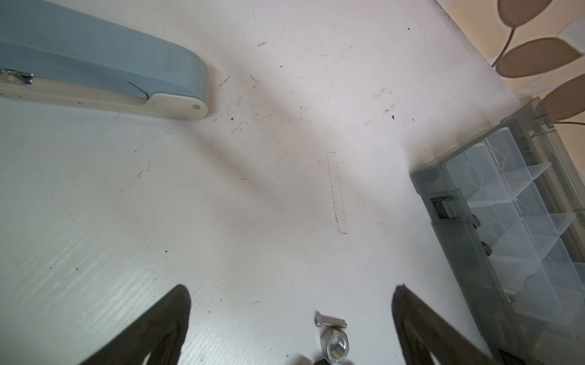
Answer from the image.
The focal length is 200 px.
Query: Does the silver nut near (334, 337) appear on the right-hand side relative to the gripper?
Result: Yes
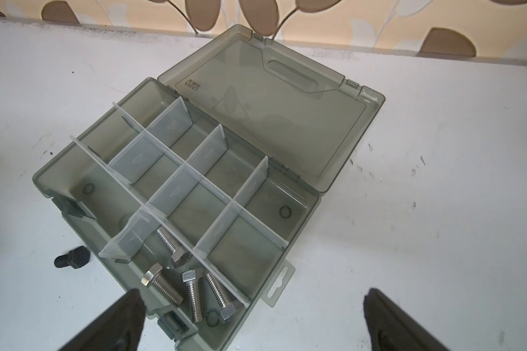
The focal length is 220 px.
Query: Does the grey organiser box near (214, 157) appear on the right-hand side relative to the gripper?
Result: No
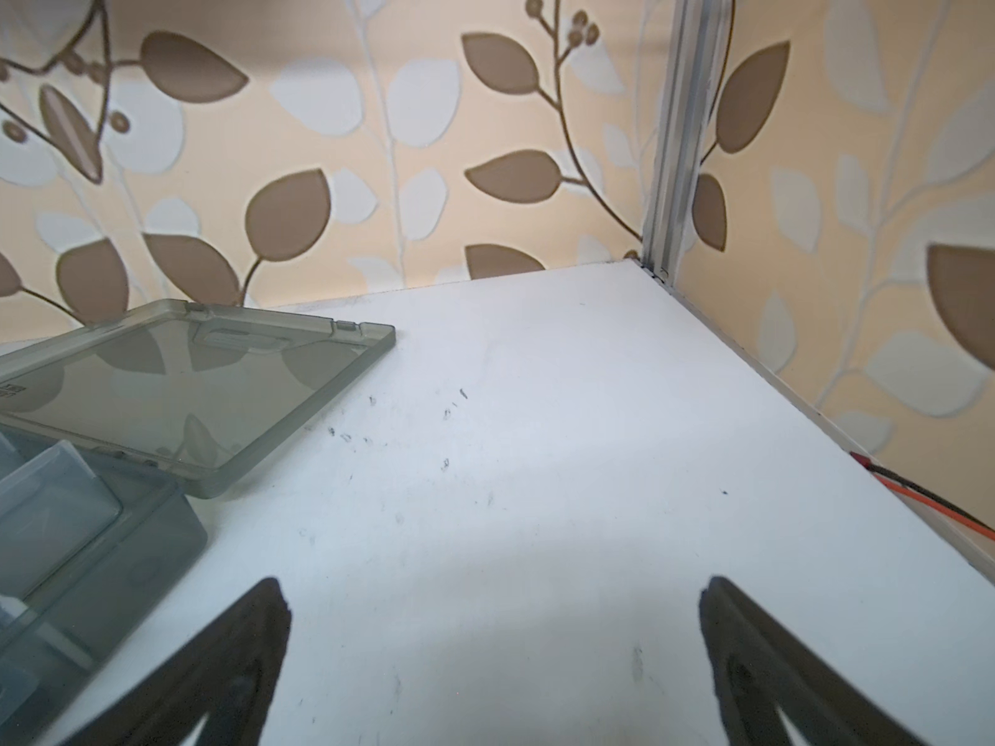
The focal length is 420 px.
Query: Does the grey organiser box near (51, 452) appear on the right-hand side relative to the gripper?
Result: No
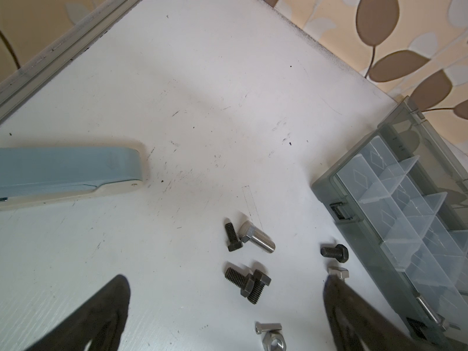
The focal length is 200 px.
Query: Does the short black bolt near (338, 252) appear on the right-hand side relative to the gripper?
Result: Yes
